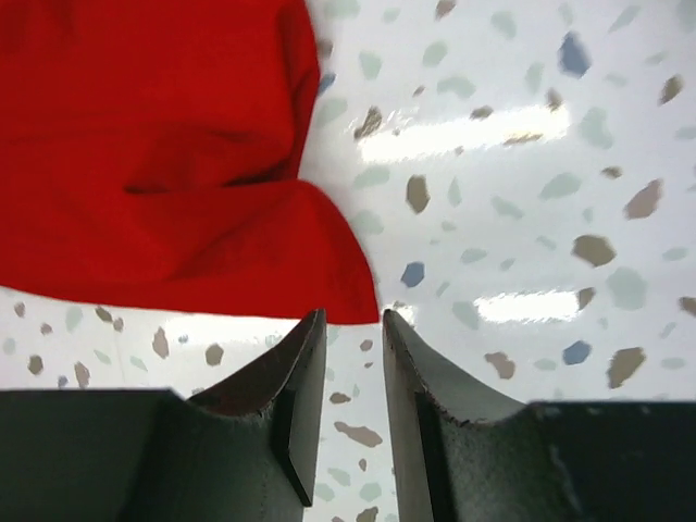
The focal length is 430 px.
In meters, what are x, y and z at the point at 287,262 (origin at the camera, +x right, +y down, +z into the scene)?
(-0.041, -0.003, 0.257)

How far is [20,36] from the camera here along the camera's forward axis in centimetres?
26.5

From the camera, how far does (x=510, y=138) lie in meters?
0.224

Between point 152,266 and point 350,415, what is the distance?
15.3 centimetres

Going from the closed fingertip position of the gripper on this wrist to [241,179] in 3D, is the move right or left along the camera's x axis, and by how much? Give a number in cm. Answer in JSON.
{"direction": "left", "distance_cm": 6.6}

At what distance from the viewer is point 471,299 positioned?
0.242 meters

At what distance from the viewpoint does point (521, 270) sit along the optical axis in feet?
0.768

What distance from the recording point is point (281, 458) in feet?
0.219

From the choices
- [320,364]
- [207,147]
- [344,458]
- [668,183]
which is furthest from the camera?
[344,458]

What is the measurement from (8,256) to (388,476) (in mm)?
294

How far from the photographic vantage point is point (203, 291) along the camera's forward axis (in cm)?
26.9

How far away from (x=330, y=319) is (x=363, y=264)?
0.129 feet

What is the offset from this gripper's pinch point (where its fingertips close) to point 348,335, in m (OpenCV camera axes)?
(-0.004, 0.023, 0.110)

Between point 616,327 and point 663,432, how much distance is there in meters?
0.230

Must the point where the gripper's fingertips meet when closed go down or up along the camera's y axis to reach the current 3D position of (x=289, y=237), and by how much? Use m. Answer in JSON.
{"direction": "up", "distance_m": 0.036}

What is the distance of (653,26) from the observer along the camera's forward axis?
0.667 ft

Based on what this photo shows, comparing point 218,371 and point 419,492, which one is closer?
point 419,492

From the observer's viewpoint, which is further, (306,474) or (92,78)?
(92,78)

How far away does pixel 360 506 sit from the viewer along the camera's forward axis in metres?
0.277

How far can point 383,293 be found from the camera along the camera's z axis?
0.251m

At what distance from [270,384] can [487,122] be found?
0.634ft

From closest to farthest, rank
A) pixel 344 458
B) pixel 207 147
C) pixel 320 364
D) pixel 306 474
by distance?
pixel 306 474 < pixel 320 364 < pixel 207 147 < pixel 344 458

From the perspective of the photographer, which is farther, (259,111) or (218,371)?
(218,371)

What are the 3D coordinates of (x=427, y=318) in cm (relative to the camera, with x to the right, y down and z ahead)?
(4.1, 2.9, 24.8)

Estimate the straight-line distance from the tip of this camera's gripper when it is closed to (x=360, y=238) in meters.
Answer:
0.105

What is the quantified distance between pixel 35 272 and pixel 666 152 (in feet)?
1.264

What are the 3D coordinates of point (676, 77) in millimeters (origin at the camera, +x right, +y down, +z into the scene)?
(155, -92, 205)
